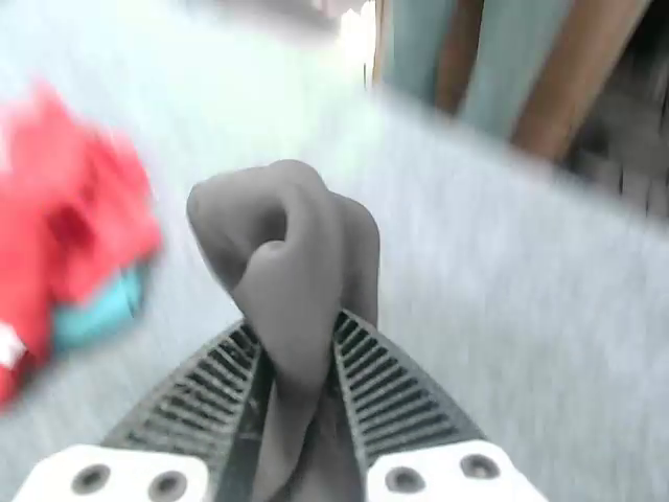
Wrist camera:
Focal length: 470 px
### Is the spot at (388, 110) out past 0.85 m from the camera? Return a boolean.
False

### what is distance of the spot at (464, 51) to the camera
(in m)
1.114 m

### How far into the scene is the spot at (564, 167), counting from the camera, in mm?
1318 mm

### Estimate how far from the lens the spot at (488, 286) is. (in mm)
324 mm

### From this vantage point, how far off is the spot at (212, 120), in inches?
15.9 in

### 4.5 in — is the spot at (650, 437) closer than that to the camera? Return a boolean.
False

